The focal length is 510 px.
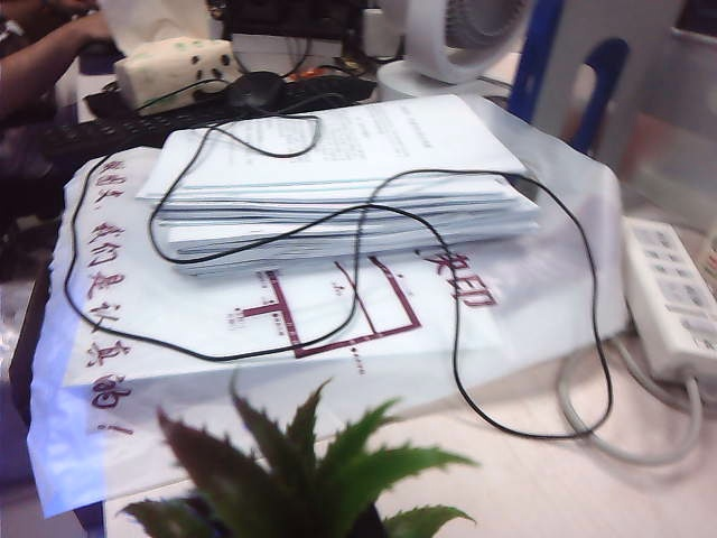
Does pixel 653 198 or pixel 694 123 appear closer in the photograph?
pixel 694 123

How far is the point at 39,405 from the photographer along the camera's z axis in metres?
0.324

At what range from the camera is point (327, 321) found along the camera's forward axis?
368 millimetres

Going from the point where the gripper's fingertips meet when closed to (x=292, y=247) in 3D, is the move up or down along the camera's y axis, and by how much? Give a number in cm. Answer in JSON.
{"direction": "up", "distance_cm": 5.3}

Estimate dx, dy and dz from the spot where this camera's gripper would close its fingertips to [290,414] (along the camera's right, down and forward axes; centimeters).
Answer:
(-3.9, 5.7, 23.0)

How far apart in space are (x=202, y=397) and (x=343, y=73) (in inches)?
26.03

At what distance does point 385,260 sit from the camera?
421 mm

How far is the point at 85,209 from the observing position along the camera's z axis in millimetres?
460

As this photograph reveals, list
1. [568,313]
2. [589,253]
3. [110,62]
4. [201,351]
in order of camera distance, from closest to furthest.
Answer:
[201,351], [568,313], [589,253], [110,62]

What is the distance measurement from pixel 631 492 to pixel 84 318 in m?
0.376

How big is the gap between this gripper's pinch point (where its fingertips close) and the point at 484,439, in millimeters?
260

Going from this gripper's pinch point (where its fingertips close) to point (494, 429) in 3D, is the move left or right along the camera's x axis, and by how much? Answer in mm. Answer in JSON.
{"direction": "right", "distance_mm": 94}

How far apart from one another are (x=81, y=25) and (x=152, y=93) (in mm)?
500

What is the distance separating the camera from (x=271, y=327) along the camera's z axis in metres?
0.360

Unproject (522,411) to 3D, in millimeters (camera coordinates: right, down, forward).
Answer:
(108, 99, 349)

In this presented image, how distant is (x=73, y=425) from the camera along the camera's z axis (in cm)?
31.4

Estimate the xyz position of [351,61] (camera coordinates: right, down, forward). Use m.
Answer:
(-0.024, -0.362, 0.898)

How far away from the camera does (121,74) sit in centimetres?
61.9

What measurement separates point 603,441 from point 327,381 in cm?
18.1

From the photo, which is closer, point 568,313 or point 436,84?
point 568,313

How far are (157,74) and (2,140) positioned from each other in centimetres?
61.3

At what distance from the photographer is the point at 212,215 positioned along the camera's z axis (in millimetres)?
395

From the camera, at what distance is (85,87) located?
0.828m

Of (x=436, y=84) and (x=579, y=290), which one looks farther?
(x=436, y=84)

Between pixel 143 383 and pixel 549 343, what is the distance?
0.276m

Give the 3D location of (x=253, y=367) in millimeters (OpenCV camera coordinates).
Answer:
(-74, 66, 339)

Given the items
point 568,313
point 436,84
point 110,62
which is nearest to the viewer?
point 568,313
